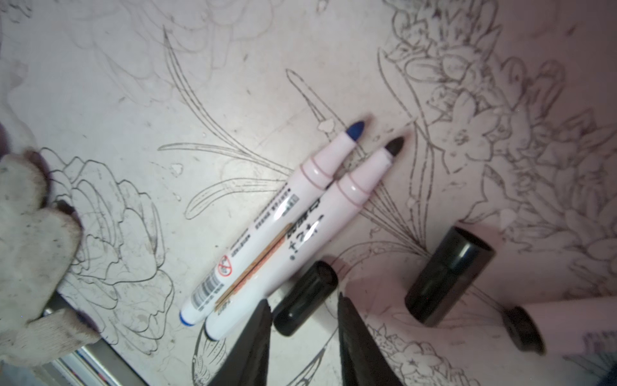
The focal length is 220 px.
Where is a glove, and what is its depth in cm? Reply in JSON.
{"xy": [56, 339], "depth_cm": 16.4}
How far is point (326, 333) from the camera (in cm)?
10.7
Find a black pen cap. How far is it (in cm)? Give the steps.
Position in the image: (318, 282)
Opposite edges: (276, 328), (332, 268)
Apparent size = sqrt((332 - 276)**2 + (328 - 268)**2) = 82 px
Physical size ~ 3.6 cm
Distance = focal length * physical size / apparent size = 220 * 3.6 / 82 = 9.7 cm
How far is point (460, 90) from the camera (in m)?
0.069
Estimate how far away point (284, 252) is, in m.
0.087
